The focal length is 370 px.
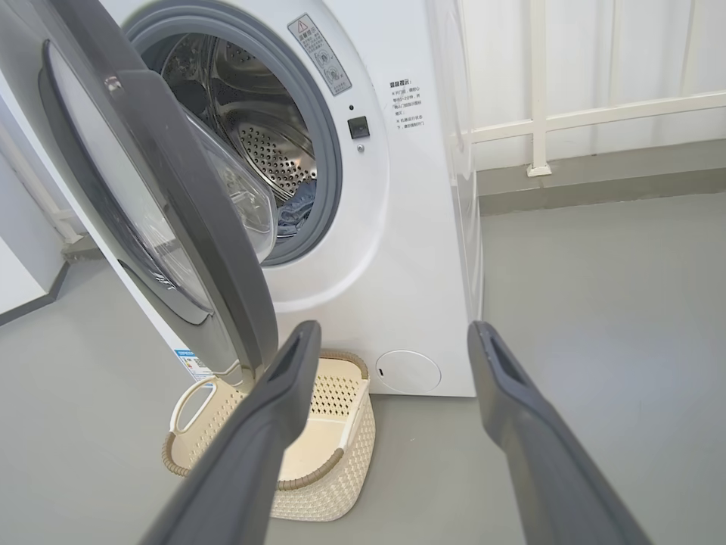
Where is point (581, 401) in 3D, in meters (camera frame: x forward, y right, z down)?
(0.547, 0.334, 0.198)

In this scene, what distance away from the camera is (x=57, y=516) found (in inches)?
24.46

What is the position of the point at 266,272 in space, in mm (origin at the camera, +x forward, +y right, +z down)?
(571, -145, 1)

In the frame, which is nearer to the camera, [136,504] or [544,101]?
[136,504]

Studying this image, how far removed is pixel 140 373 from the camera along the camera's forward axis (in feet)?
2.99

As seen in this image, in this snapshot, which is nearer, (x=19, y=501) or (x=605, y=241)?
(x=19, y=501)

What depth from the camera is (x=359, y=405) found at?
0.48 meters

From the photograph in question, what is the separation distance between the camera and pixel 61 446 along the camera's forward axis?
76.5cm

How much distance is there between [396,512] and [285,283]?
1.156 ft

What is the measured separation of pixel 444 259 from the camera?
1.484 ft

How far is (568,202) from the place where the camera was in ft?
3.59

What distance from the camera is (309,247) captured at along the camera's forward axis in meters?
0.52

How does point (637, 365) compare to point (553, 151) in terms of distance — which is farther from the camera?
point (553, 151)

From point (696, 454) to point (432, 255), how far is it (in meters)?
0.42

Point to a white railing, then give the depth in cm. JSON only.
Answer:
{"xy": [655, 107], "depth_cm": 98.0}

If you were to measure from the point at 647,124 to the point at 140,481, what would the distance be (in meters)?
1.57

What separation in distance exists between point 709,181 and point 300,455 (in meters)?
1.26

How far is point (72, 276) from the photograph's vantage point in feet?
5.52
